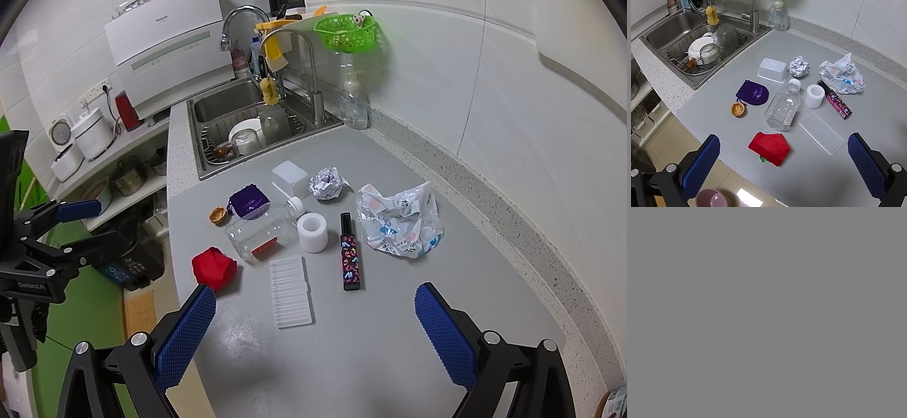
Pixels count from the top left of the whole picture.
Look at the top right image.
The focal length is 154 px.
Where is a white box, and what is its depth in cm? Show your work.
Location: (773, 70)
Opposite edges: (770, 80), (776, 60)
Span in the image = sqrt((776 - 770)**2 + (80 - 60)**2) = 21 px
Actual span ~ 5.9 cm
Depth = focal length * actual span / span in the image = 154 * 5.9 / 21 = 43.3 cm
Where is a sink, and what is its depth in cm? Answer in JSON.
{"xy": [665, 30], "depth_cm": 72.5}
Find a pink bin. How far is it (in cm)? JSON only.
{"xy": [712, 203], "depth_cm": 74.5}
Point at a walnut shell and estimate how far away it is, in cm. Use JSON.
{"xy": [739, 109], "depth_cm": 35.4}
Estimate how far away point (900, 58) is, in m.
0.431
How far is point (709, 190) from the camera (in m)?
0.735
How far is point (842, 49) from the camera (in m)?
0.548
